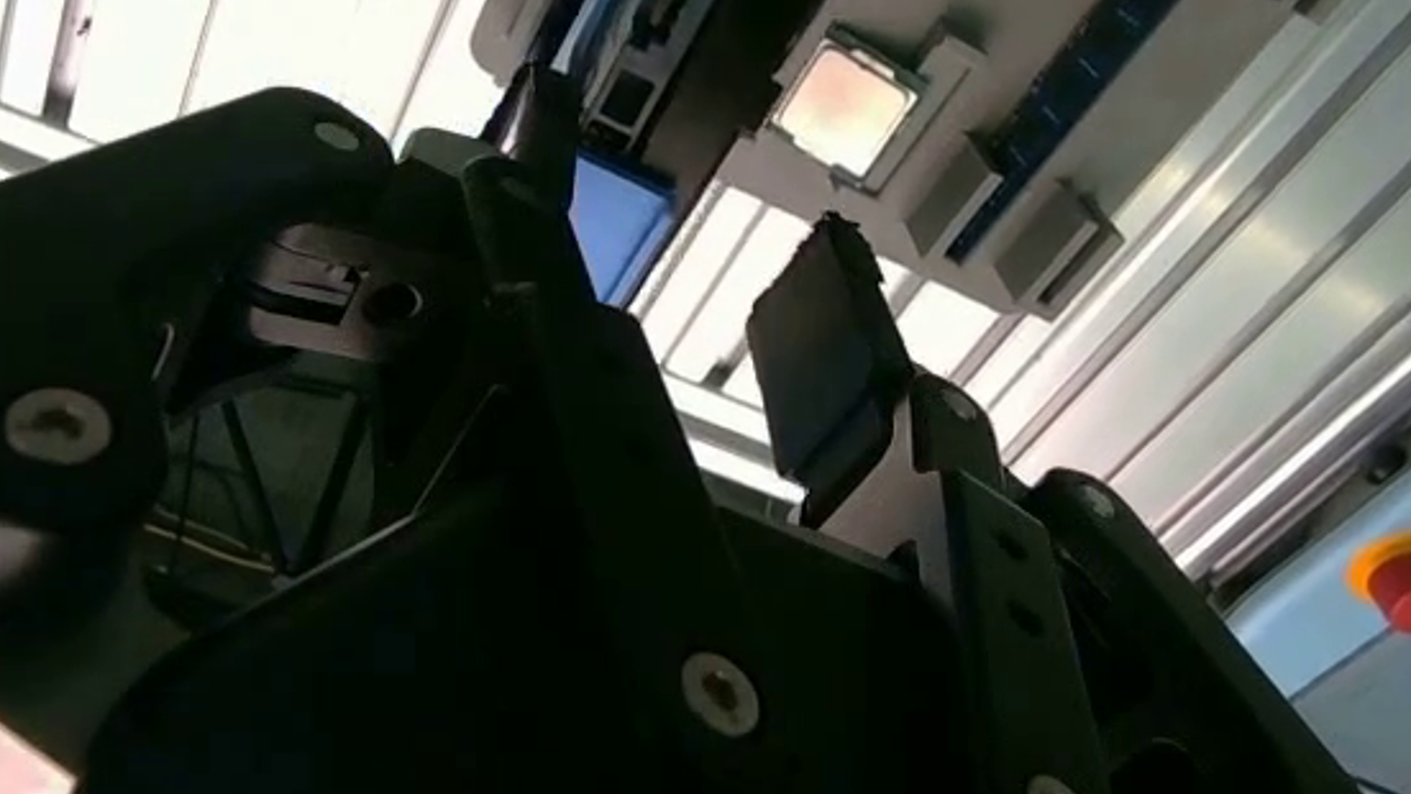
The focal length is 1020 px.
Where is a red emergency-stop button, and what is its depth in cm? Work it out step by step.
Pixel: (1396, 569)
Edge pixels: (1394, 536), (1394, 628)
Size in pixels = 628 - 536 = 92 px
Real size ≈ 3.2 cm
Depth = focal length · real size / size in pixels = 1020 · 3.2 / 92 = 35.5 cm
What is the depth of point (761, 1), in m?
0.14
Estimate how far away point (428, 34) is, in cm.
30.9
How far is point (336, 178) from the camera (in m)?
0.10
